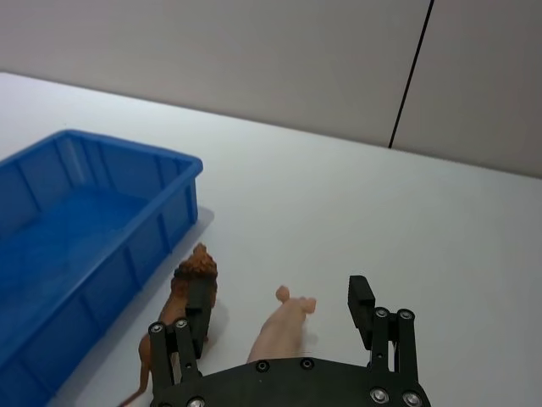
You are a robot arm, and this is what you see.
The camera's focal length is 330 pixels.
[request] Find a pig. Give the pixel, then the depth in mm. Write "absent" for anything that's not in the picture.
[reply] (279, 331), 220 mm
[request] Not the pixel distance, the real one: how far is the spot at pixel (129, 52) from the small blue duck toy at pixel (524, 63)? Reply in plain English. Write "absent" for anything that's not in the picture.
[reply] absent
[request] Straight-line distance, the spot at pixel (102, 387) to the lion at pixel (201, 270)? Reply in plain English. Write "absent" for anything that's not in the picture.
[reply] ~106 mm
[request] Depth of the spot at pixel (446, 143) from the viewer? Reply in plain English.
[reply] I'd say 494 mm.
